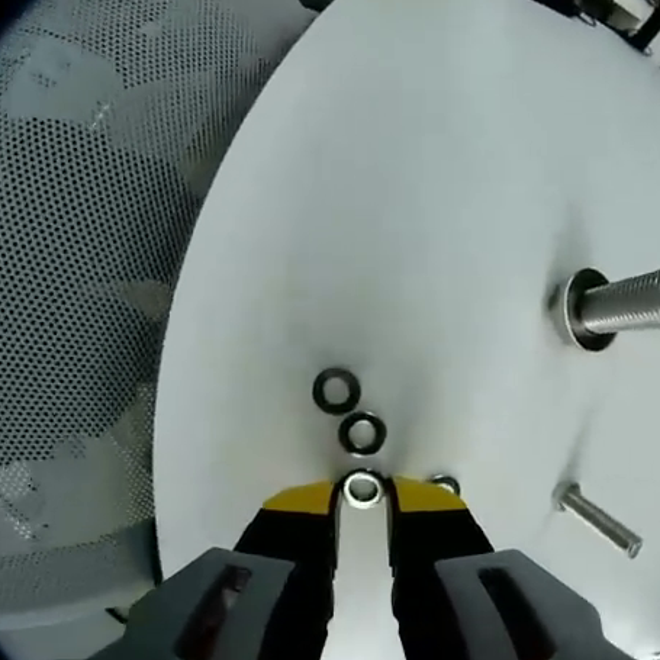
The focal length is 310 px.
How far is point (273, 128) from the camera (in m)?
0.126
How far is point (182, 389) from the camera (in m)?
0.126
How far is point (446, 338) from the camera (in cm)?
12.1
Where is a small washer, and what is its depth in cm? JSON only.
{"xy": [330, 374], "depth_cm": 12.2}
